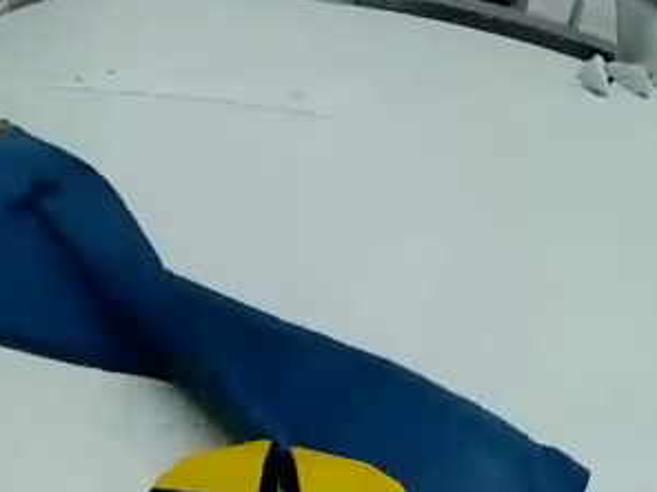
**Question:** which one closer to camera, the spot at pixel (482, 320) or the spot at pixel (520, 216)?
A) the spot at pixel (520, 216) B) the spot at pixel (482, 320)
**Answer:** B)

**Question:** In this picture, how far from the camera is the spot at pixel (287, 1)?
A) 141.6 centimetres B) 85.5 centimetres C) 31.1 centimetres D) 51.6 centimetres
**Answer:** B)

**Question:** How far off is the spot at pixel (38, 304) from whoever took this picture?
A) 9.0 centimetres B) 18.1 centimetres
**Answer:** B)

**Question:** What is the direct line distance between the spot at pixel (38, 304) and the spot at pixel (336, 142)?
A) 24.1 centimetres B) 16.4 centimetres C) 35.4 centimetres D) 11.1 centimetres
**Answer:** A)

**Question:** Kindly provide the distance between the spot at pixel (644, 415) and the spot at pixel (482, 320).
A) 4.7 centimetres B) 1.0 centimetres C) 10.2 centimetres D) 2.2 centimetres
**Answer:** C)

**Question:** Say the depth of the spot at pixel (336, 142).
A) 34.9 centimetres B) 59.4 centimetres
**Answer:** A)

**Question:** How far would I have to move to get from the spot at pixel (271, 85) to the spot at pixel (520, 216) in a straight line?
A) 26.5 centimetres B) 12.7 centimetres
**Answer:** A)

